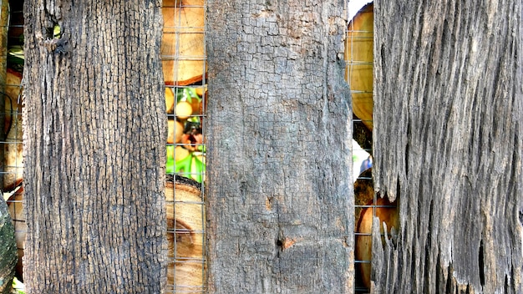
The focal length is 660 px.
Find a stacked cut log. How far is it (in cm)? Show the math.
Location: (362, 73)
Endpoints: (360, 9), (362, 146)
Size in pixels = √((362 − 360)² + (146 − 9)²) = 137 px
Real size ≈ 18.0 cm
Distance from the camera = focal length × real size / size in pixels = 660 × 18.0 / 137 = 86.7 cm
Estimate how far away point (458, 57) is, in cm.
82.3
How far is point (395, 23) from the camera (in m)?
0.830
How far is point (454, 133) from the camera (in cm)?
82.4
